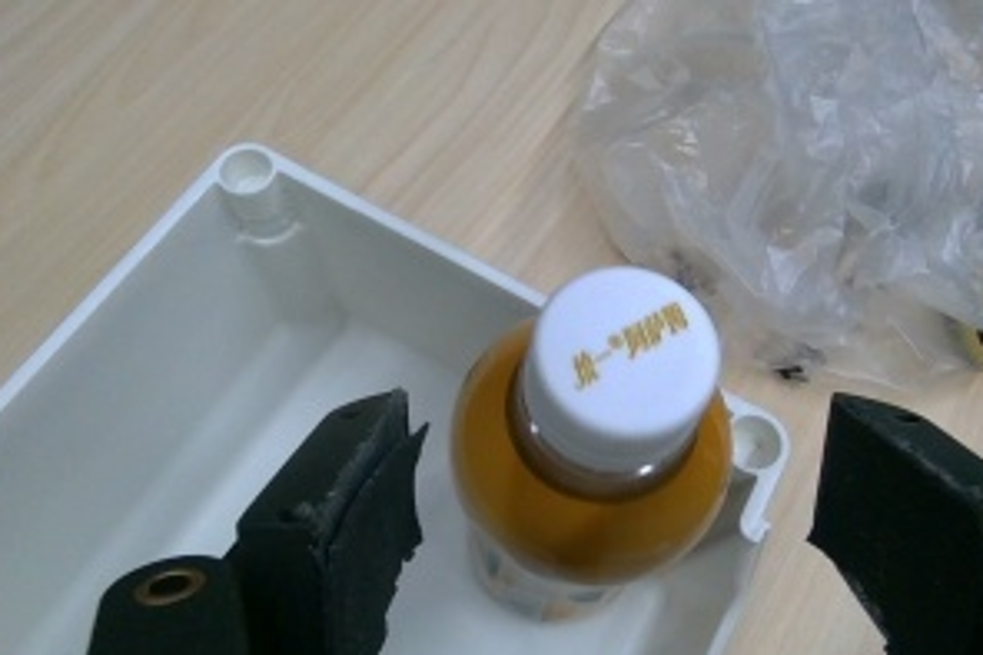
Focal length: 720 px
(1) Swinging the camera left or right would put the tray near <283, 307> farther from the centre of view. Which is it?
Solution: Right
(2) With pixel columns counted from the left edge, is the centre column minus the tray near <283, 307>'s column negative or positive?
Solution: Positive
